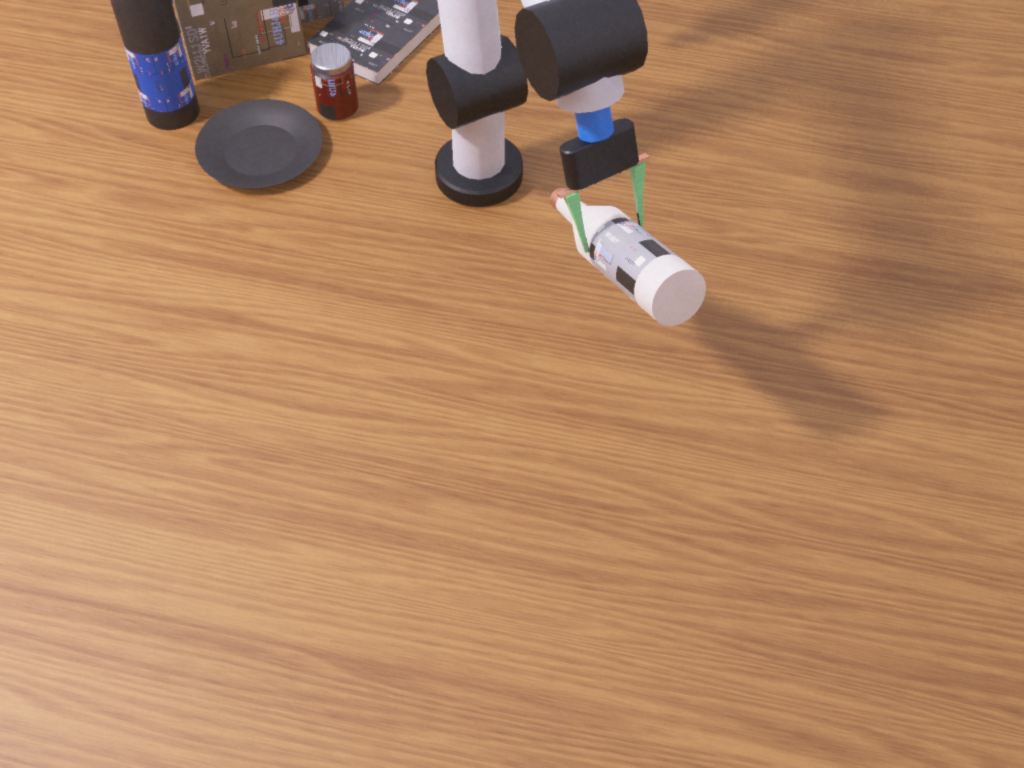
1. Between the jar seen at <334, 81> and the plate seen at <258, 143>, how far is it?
16cm
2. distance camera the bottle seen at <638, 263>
149cm
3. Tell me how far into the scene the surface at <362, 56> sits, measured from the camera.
210cm
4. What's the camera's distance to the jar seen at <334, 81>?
198cm
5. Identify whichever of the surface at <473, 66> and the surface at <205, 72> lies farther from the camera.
the surface at <205, 72>
